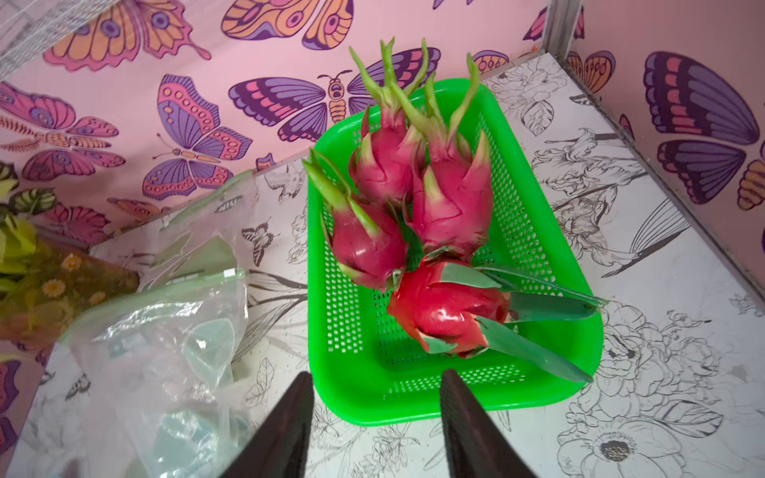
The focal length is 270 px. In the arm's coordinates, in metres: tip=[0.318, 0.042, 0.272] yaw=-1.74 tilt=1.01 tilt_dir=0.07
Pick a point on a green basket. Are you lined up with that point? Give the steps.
Green basket: at (414, 400)
Going straight down, the gripper lands at: (456, 392)
Error right in the image ≈ -0.028 m
Error up in the image ≈ -0.007 m
Image right, in the arm's axes = (cos(yaw), sin(yaw)) = (cos(-1.74), sin(-1.74)) = (-0.168, -0.986)
Image up, in the arm's axes = (-sin(yaw), cos(yaw)) = (0.986, -0.168)
Move = error right · image right + error up · image up = -0.028 · (-0.168, -0.986) + (-0.007) · (0.986, -0.168) = (-0.002, 0.029) m
Goal = tip + move = (0.318, 0.042) + (-0.002, 0.029) = (0.316, 0.071) m
Length of the move = √((-0.002)² + 0.029²) = 0.029 m
Lined up (within 0.02 m)? 0.029 ≥ 0.02, so no
